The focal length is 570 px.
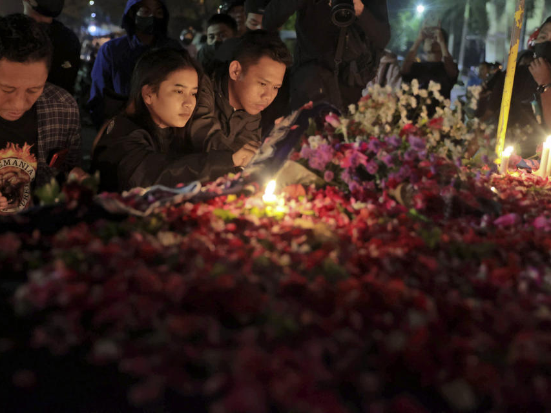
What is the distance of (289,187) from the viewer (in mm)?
2541

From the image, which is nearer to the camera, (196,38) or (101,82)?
(101,82)

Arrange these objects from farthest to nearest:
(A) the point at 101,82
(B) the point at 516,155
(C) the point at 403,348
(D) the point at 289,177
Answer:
(A) the point at 101,82 → (B) the point at 516,155 → (D) the point at 289,177 → (C) the point at 403,348

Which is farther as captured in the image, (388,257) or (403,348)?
(388,257)

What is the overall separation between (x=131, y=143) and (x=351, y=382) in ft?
7.24

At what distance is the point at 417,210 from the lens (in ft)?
7.52

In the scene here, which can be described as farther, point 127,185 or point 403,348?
point 127,185

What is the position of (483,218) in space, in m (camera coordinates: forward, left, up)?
(2.28, -0.83, -0.05)

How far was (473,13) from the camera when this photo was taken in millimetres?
40355

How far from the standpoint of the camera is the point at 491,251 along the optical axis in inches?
73.5

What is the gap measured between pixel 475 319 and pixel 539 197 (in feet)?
5.62

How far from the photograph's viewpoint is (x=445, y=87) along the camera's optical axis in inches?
272

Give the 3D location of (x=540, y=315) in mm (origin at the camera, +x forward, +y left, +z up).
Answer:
(1387, -640, -263)

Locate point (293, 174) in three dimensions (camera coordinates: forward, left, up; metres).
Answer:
(2.62, -0.08, 0.15)

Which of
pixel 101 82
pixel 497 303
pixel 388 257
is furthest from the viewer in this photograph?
pixel 101 82

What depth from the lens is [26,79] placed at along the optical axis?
274 cm

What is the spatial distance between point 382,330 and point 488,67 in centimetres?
814

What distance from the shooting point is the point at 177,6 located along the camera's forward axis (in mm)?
25477

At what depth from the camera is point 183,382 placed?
1.22 m

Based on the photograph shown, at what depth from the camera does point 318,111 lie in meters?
2.96

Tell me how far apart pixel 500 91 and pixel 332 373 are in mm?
5140

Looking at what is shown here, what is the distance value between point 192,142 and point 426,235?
201 cm

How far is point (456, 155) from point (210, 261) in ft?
4.60
